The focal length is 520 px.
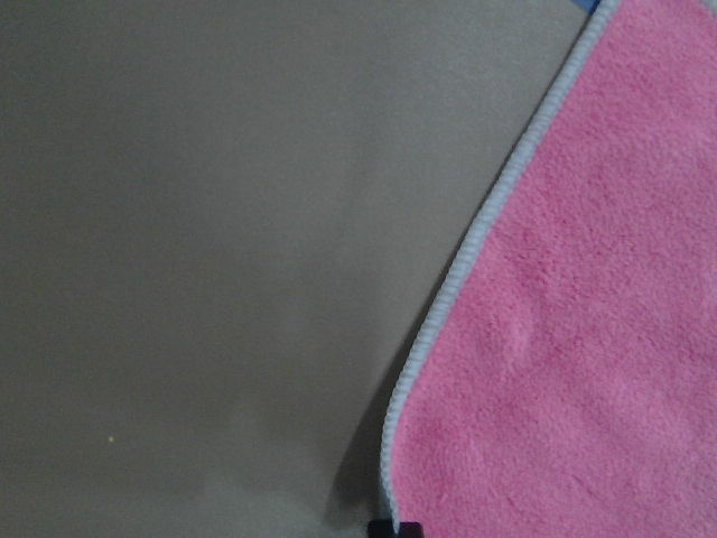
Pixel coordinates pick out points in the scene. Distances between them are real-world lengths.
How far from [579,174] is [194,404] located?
0.499 feet

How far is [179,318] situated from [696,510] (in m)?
0.22

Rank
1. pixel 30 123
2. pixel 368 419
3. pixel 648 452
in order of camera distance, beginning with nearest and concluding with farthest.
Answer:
pixel 30 123 → pixel 368 419 → pixel 648 452

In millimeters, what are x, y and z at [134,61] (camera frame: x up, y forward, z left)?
(58, 144, 62)

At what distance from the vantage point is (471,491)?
0.582 ft

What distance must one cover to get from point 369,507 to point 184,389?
0.07 m

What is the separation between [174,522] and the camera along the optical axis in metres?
0.15

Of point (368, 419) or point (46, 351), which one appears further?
point (368, 419)

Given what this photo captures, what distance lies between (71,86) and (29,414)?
90 mm

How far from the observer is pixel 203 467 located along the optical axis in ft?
0.51

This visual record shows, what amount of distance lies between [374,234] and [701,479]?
0.17 m

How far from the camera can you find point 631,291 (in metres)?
0.20

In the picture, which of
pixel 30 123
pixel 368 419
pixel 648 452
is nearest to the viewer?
pixel 30 123

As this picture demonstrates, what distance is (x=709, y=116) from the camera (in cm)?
20.5

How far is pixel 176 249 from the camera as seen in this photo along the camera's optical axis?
5.91 inches

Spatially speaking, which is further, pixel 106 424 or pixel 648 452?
pixel 648 452

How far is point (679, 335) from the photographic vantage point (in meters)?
0.20

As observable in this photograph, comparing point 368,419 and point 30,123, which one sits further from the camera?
point 368,419

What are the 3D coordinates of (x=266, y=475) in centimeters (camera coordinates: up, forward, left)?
(-6.4, 16.2, 2.9)

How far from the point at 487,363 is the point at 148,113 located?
0.435 ft

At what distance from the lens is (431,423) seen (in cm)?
17.4

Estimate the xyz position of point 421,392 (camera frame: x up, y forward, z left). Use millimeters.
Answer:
(-41, 173, -21)

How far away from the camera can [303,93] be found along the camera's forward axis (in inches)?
6.22
